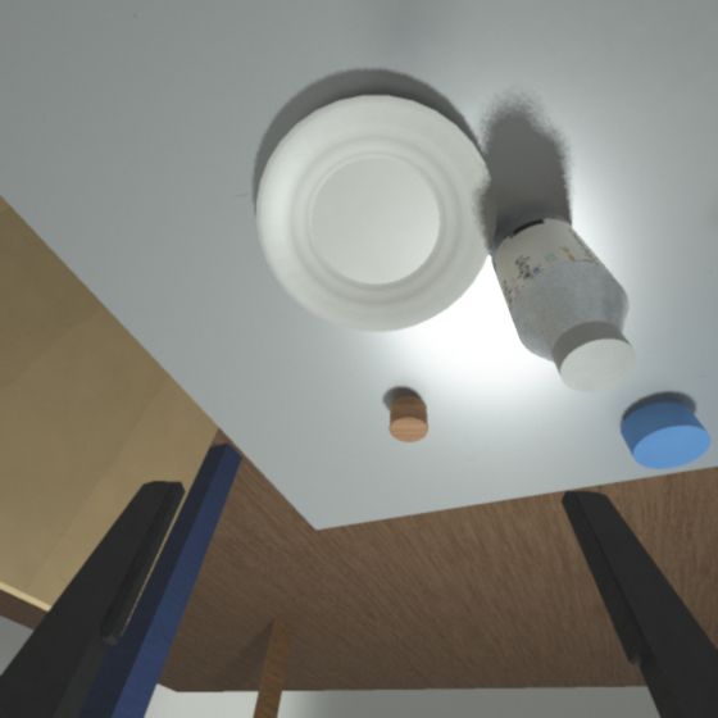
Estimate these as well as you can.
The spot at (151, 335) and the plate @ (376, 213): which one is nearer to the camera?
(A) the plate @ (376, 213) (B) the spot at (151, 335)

A

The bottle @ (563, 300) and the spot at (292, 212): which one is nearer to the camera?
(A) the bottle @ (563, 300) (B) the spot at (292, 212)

A

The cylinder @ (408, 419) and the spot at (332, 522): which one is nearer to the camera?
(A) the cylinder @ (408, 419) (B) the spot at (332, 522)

A

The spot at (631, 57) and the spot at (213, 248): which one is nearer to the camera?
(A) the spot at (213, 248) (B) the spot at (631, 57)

B

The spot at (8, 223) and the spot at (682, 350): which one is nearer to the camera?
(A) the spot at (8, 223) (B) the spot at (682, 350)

B

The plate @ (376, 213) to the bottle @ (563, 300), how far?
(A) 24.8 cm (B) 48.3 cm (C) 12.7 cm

C

